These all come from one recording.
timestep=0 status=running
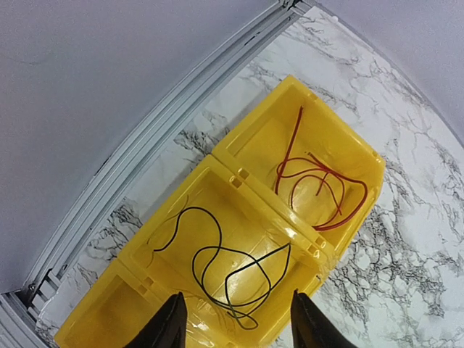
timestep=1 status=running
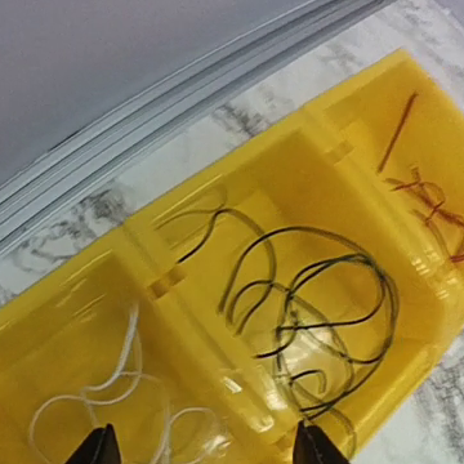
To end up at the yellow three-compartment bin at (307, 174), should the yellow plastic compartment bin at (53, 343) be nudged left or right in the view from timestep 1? Right
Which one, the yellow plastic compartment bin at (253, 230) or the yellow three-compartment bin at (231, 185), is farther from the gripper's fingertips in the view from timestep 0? The yellow plastic compartment bin
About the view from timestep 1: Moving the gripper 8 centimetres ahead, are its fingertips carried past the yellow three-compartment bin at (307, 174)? No
